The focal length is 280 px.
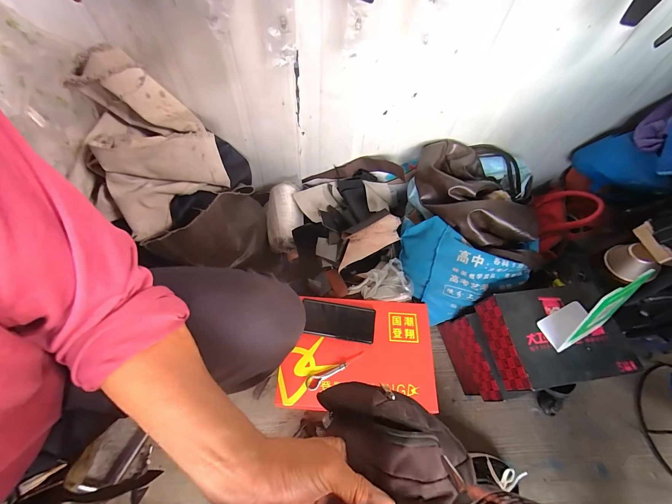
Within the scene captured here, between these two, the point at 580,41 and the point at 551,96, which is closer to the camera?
the point at 580,41

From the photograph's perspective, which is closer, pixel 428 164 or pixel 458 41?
pixel 458 41

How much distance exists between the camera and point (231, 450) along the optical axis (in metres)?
0.236

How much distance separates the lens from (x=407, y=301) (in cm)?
63.1

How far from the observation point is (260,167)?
0.685m

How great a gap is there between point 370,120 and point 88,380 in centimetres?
58.8

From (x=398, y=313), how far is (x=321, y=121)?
0.434 m

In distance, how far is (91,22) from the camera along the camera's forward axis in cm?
41.1

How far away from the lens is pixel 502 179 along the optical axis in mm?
661

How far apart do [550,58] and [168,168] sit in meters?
0.681

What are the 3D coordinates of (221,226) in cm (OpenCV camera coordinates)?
(-21.0, -4.6, 52.1)

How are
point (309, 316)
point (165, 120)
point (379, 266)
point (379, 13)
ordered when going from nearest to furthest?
point (379, 13)
point (165, 120)
point (379, 266)
point (309, 316)

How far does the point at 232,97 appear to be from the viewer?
527 mm

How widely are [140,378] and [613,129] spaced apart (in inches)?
35.57

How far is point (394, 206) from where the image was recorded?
787 mm

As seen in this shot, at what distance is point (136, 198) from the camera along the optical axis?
48.0 cm

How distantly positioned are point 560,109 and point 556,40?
14.7 centimetres

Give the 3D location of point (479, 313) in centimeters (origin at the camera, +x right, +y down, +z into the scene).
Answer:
(28.7, 12.2, 57.1)

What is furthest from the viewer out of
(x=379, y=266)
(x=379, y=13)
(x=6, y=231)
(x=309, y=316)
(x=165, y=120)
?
(x=309, y=316)

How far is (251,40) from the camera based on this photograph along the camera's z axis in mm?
464

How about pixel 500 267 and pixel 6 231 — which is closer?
pixel 6 231

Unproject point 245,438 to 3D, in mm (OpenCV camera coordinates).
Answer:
(-77, 159, 243)

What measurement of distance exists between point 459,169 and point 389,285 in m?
0.283
